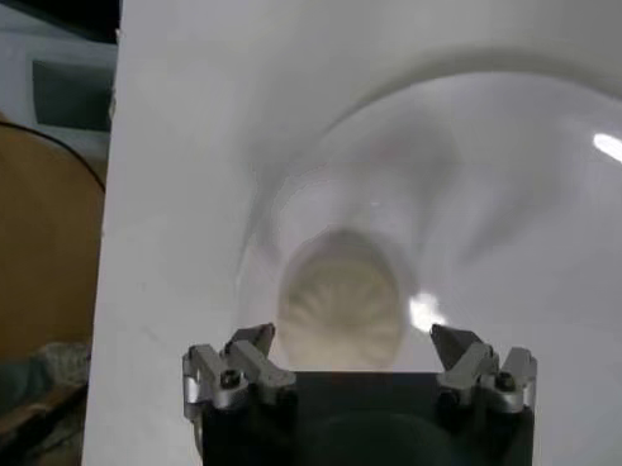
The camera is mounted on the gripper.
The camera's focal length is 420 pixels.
how far away is the spot at [50, 42] from the bun at [340, 298]
About 84.7 cm.
how far away is the spot at [150, 383] from the spot at [569, 386]
About 28.6 cm.
how far away is the spot at [480, 321] from the spot at [345, 353]
About 9.1 cm.
